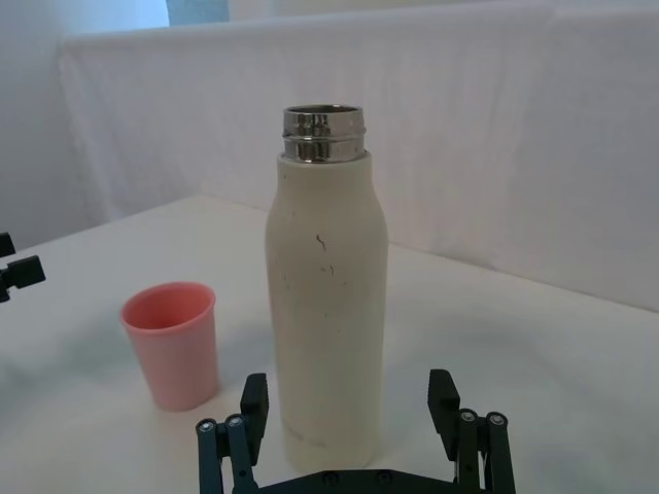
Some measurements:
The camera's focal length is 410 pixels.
Operator: camera to the spot at pixel column 138, row 371 distance pls
Robot: 35.8 centimetres
Operator: Between the spot at pixel column 635, row 239 and the spot at pixel column 384, row 72, how much farther out is the latter?
Robot: 8.5 centimetres
Operator: Can you tell me whether the spot at pixel column 85, row 419 or the spot at pixel column 261, row 133 is closer to the camera?
Robot: the spot at pixel column 85, row 419
Operator: At what distance from the camera does the spot at pixel column 613, row 390 appear?
Robot: 32.8 centimetres
Operator: Compute the depth of the spot at pixel column 534, row 378 in camera coordinates.
Robot: 34.3 centimetres
Operator: What is the Euclidean distance between the spot at pixel column 635, row 239 and the spot at pixel column 138, row 371?
Robot: 49.8 centimetres
Operator: Tell me how far it is between the spot at pixel column 534, row 378 and the spot at pixel column 613, row 390.
Robot: 5.9 centimetres
Operator: I'd like to know the distance between the spot at pixel column 261, row 133 and the spot at pixel column 85, row 419.
Robot: 46.7 centimetres
